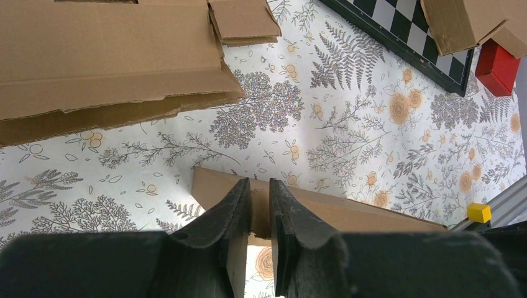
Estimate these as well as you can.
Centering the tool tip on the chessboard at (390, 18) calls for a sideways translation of 6.8 in right.
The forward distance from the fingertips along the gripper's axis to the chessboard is 11.4 in.
